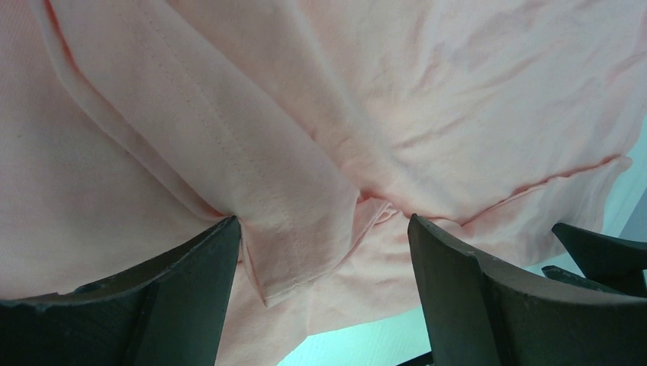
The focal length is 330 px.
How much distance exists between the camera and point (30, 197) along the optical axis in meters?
0.11

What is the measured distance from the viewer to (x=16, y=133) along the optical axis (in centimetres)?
10.3

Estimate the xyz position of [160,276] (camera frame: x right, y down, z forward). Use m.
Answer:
(-0.042, 0.023, 0.081)

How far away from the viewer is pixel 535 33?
0.23 meters

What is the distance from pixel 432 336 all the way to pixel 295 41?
12.9cm

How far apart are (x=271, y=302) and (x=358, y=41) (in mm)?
138

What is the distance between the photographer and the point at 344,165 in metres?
0.18

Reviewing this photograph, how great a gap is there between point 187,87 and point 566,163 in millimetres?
372

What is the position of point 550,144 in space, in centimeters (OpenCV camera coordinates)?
(20.6, -3.7, 30.5)

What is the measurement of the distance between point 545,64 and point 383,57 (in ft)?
0.54

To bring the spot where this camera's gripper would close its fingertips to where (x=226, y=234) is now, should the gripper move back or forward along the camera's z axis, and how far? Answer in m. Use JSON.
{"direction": "back", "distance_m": 0.022}

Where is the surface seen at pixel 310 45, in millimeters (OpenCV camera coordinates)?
(-8, -61, 145)

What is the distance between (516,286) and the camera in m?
0.07

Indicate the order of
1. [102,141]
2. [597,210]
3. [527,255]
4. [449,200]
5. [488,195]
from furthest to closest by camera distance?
[597,210] > [527,255] > [488,195] > [449,200] > [102,141]

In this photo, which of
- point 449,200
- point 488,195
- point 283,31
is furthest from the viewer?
point 488,195

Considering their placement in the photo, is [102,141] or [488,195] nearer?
[102,141]

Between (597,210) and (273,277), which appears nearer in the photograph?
(273,277)

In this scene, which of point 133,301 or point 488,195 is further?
point 488,195

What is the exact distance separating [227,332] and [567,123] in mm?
339

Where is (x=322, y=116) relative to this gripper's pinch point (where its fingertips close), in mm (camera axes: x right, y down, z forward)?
(-1, -52, 12)

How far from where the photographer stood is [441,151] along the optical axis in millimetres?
223

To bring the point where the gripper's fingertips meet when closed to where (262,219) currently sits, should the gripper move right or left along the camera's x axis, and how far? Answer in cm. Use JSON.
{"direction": "left", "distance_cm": 2.8}

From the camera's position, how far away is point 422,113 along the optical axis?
0.20 meters

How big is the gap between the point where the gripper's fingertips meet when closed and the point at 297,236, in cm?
1.9

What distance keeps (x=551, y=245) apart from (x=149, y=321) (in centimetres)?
44.7

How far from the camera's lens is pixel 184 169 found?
13.0 cm

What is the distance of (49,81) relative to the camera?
4.02 inches
